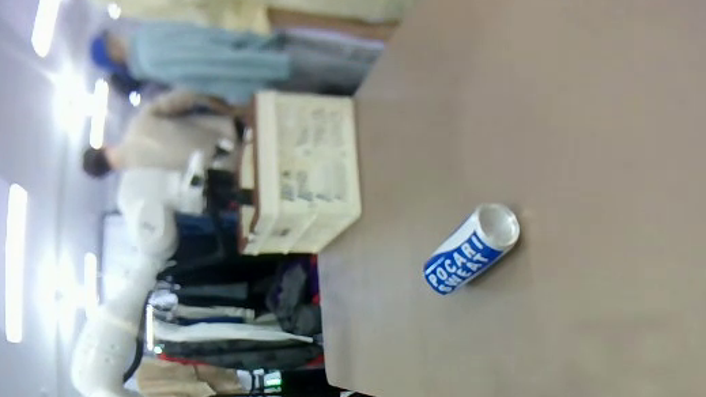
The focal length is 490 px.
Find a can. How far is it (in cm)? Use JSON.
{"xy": [490, 233], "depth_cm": 49.4}
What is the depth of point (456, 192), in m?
0.606
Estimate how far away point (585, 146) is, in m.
0.378
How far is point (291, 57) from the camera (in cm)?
228.8
